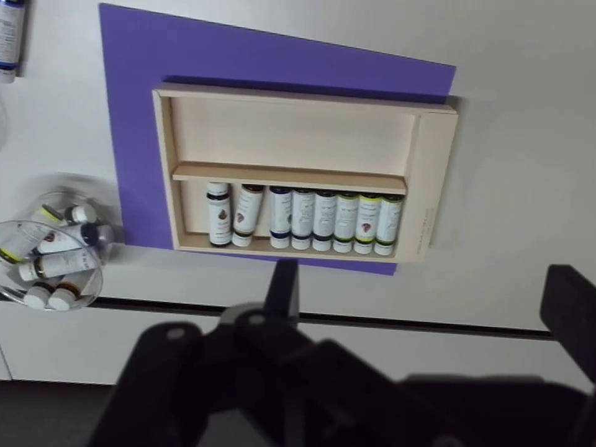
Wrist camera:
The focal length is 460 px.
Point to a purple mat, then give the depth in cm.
(131, 155), 49 cm
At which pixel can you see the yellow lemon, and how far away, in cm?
No yellow lemon in view, so I can't say.
